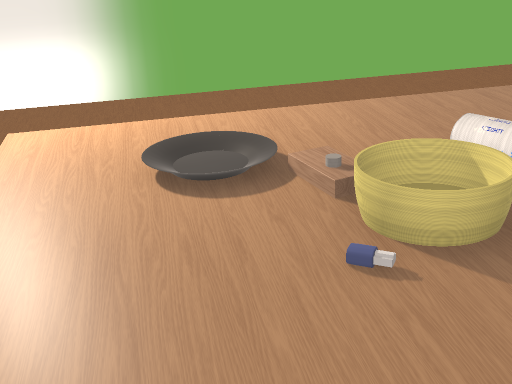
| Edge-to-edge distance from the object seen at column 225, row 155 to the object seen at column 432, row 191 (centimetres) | 12.1 |
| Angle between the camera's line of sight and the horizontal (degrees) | 22 |
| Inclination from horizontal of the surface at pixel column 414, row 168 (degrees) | 81 |
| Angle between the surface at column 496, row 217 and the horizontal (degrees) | 79 |
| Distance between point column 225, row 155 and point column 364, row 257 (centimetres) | 30.6 |
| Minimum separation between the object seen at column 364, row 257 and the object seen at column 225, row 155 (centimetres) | 19.1 |
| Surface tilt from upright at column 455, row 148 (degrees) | 1 |
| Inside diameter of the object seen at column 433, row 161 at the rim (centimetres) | 13.4 |
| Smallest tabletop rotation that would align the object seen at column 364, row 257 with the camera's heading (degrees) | 64 |
